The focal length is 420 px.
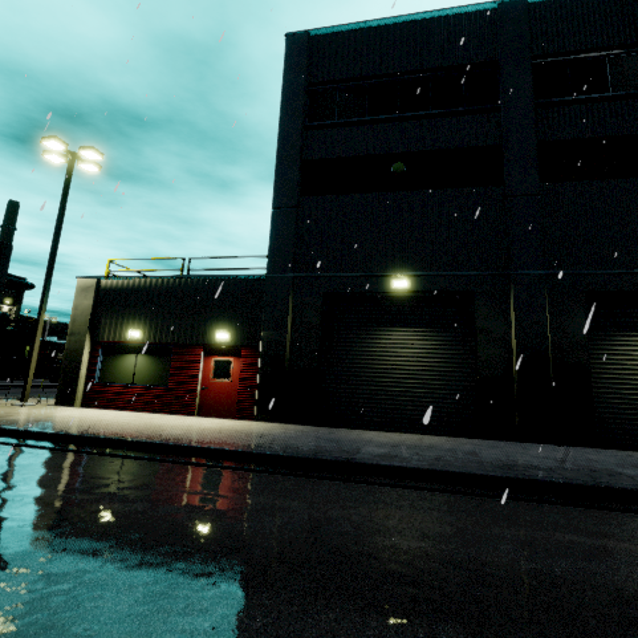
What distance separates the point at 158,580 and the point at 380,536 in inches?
96.3

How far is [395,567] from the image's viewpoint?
433 cm

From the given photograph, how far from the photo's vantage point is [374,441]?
434 inches

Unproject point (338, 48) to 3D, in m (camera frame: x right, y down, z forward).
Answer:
(0.78, -10.61, 15.71)

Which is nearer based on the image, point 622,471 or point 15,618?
point 15,618

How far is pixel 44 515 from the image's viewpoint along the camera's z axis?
17.5 feet

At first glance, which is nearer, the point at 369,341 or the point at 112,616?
the point at 112,616

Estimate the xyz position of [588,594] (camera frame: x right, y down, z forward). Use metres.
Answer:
(2.38, 2.41, 3.93)

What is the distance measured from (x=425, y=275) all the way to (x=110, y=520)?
424 inches

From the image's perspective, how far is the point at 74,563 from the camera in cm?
413

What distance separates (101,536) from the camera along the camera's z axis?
4.77m

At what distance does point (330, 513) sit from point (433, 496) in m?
2.00

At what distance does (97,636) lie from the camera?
10.1 ft

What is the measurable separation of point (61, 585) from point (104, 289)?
1490 centimetres

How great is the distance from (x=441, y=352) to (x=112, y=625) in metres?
11.7

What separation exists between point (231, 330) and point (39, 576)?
1145 centimetres

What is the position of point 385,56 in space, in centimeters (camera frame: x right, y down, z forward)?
(251, -994, 1515)

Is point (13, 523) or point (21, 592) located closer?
point (21, 592)

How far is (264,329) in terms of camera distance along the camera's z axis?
14596 millimetres

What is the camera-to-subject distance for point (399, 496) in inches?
272

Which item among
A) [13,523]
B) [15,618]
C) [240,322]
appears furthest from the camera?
[240,322]

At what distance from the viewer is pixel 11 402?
16864mm

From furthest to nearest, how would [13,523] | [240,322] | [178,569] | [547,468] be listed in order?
[240,322] → [547,468] → [13,523] → [178,569]
